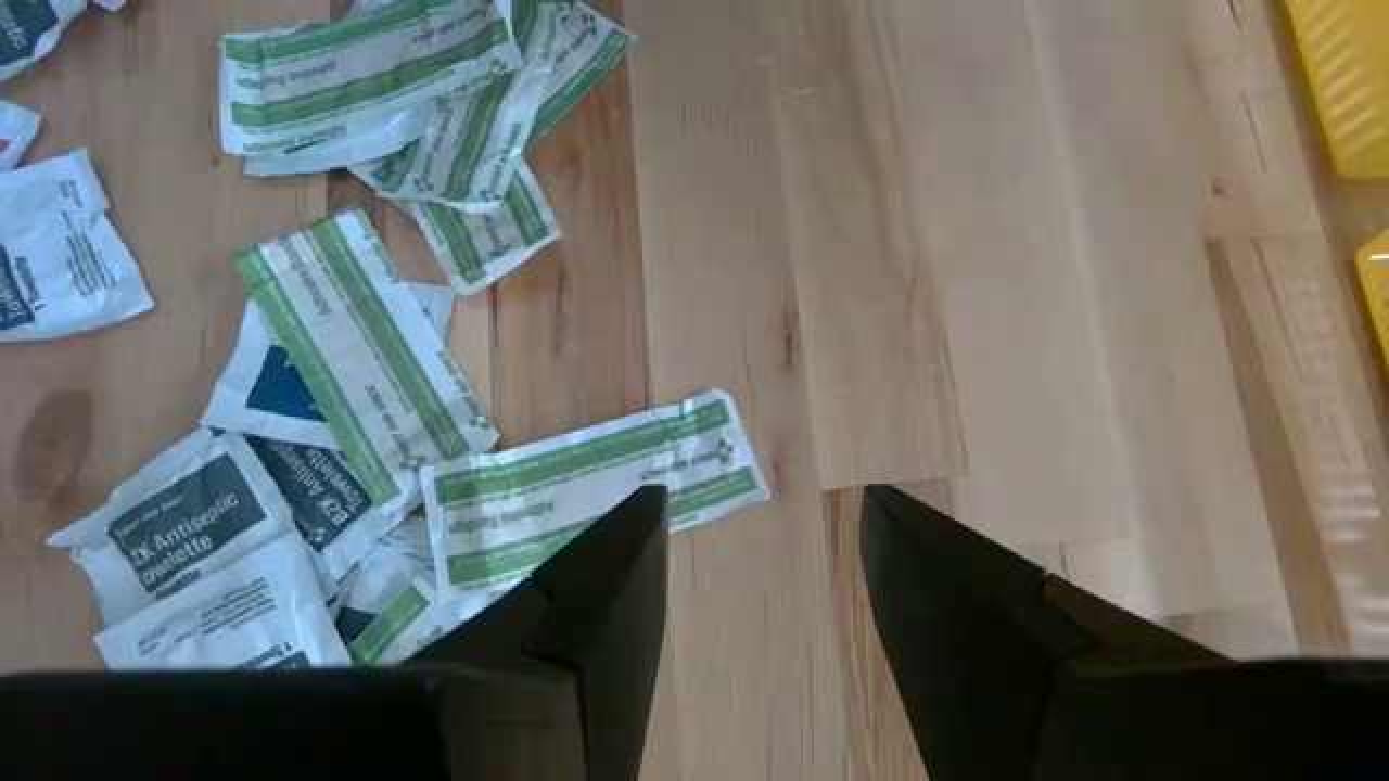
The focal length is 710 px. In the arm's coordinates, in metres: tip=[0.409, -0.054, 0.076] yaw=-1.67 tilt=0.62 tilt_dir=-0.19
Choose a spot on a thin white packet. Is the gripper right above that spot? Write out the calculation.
Thin white packet: at (513, 500)
Spot straight below the gripper: (728, 540)
Error right in the picture ≈ -0.057 m
Error up in the picture ≈ 0.009 m
Picture right, in the arm's axes = (cos(yaw), sin(yaw)) = (cos(-1.67), sin(-1.67)) = (-0.099, -0.995)
Picture up, in the arm's axes = (-sin(yaw), cos(yaw)) = (0.995, -0.099)
Move = error right × picture right + error up × picture up = -0.057 × (-0.099, -0.995) + 0.009 × (0.995, -0.099) = (0.015, 0.056) m
New position = tip + move = (0.409, -0.054) + (0.015, 0.056) = (0.424, 0.002) m
Length of the move = √(0.015² + 0.056²) = 0.058 m
Lined up (within 0.02 m)? 0.058 ≥ 0.02, so no
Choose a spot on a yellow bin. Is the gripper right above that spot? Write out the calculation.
Yellow bin: at (1353, 72)
Spot straight below the gripper: (728, 540)
Error right in the picture ≈ 0.195 m
Error up in the picture ≈ 0.143 m
Picture right, in the arm's axes = (cos(yaw), sin(yaw)) = (cos(-1.67), sin(-1.67)) = (-0.099, -0.995)
Picture up, in the arm's axes = (-sin(yaw), cos(yaw)) = (0.995, -0.099)
Move = error right × picture right + error up × picture up = 0.195 × (-0.099, -0.995) + 0.143 × (0.995, -0.099) = (0.123, -0.208) m
New position = tip + move = (0.409, -0.054) + (0.123, -0.208) = (0.532, -0.262) m
Length of the move = √(0.123² + (-0.208)²) = 0.242 m
Lined up (within 0.02 m)? 0.242 ≥ 0.02, so no
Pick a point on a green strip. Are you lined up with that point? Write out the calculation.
Green strip: at (469, 484)
Spot straight below the gripper: (728, 540)
Error right in the picture ≈ -0.069 m
Error up in the picture ≈ 0.013 m
Picture right, in the arm's axes = (cos(yaw), sin(yaw)) = (cos(-1.67), sin(-1.67)) = (-0.099, -0.995)
Picture up, in the arm's axes = (-sin(yaw), cos(yaw)) = (0.995, -0.099)
Move = error right × picture right + error up × picture up = -0.069 × (-0.099, -0.995) + 0.013 × (0.995, -0.099) = (0.020, 0.067) m
New position = tip + move = (0.409, -0.054) + (0.020, 0.067) = (0.429, 0.013) m
Length of the move = √(0.020² + 0.067²) = 0.070 m
Lined up (within 0.02 m)? 0.070 ≥ 0.02, so no
